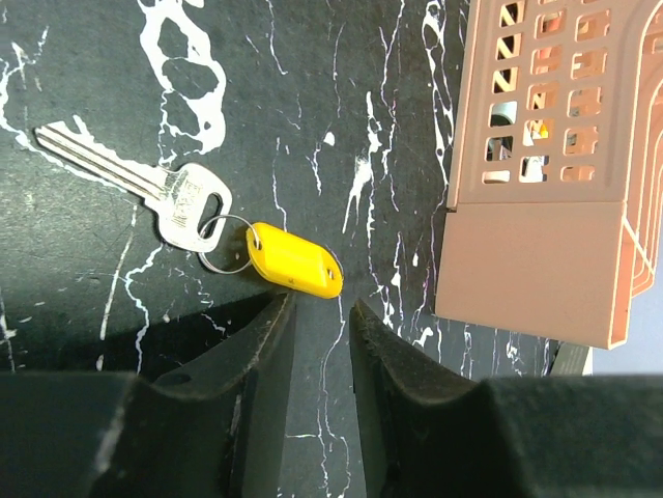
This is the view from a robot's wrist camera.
The nearer to the camera, of the spot at pixel 353,104 and the spot at pixel 275,74, is the spot at pixel 275,74.
The depth of the spot at pixel 623,292 is 24.9 cm.
The z-distance from the camera to the spot at pixel 401,117 is 20.3 cm.
